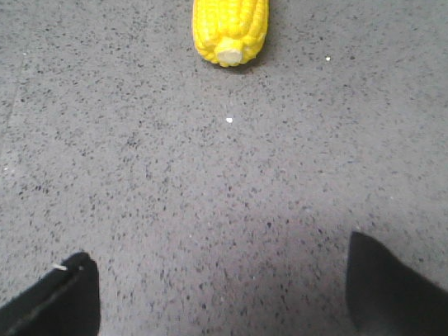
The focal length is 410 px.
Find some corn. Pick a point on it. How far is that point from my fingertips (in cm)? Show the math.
Where the fingertips would meet: pixel (228, 279), depth ≈ 11.7 cm
Corn: pixel (230, 7), depth ≈ 25.5 cm
Ahead = object depth − fingertip depth = 25.5 − 11.7 = 13.8 cm
Right of the fingertips ≈ 0.5 cm
Down from the fingertips ≈ -13.2 cm
Total distance = √(ahead² + right² + down²) = √(13.8² + 0.5² + (-13.2)²) = 19.1 cm
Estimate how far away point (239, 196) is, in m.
0.257
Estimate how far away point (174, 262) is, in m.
0.242
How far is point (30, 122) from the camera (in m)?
0.275
